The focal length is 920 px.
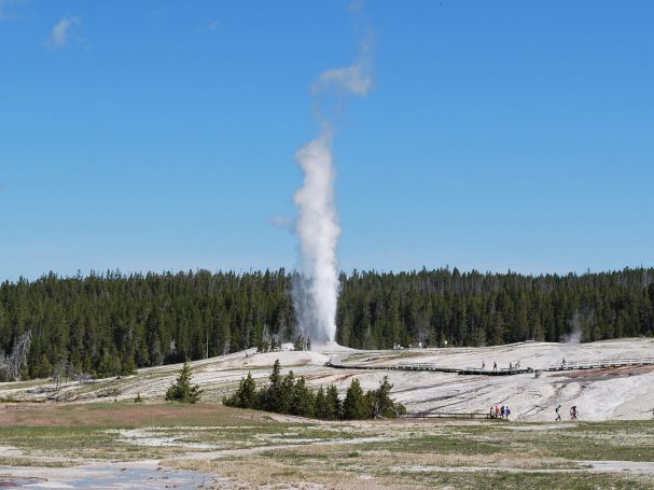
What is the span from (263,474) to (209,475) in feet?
7.62

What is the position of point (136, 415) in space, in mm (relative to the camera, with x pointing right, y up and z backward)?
(-14928, -13338, -72120)

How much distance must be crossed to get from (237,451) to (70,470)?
12123 mm

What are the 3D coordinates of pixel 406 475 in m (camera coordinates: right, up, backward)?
(3.36, -9.72, -38.64)

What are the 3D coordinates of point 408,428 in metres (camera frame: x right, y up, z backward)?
(6.08, -13.60, -68.04)

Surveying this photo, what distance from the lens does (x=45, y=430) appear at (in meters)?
63.6

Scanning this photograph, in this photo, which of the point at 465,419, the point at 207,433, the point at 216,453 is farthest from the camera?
the point at 465,419

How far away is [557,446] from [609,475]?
49.6 feet

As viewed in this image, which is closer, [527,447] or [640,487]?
[640,487]

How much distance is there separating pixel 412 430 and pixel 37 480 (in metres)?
34.5

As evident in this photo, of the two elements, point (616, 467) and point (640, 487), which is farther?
point (616, 467)

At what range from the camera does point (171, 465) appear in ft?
141

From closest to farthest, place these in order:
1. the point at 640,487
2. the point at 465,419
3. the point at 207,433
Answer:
the point at 640,487
the point at 207,433
the point at 465,419

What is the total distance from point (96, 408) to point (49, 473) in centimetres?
3530

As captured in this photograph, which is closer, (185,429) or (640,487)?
(640,487)

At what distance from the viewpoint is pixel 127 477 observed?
38.6 metres

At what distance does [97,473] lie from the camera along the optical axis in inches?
1578

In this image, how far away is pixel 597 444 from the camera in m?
52.0

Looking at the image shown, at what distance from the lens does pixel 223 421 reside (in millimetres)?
71510

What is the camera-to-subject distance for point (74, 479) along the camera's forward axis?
124 feet

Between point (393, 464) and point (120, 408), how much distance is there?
3719 cm

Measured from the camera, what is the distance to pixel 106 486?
35.8 m

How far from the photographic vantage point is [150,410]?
7392cm
